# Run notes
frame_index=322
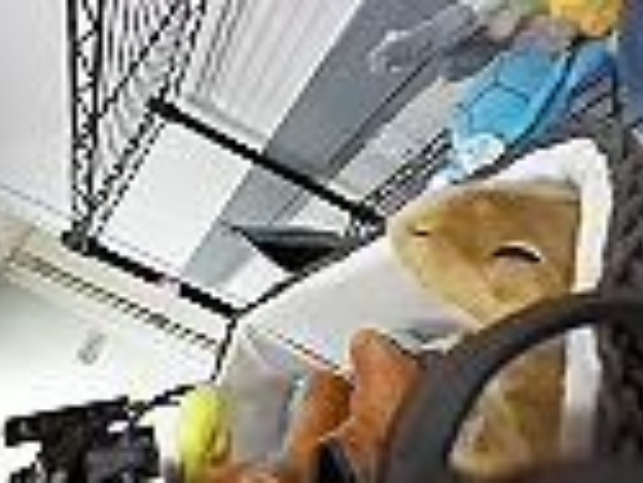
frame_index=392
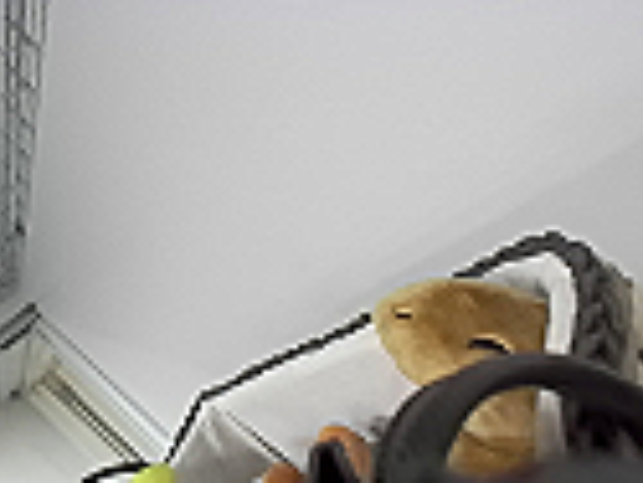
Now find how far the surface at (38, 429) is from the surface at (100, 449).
I'd say 0.338 m.

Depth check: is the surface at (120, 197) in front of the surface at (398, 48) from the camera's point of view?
No

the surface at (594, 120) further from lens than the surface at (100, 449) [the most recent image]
No

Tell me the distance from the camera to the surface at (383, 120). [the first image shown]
0.758 m or so.

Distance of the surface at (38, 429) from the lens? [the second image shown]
Somewhere near 2.247 m.

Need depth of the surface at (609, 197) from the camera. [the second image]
Approximately 0.376 m.

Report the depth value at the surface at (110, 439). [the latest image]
Approximately 2.376 m.

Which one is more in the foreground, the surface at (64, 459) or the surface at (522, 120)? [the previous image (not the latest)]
The surface at (64, 459) is closer.

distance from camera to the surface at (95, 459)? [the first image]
Around 0.385 m.

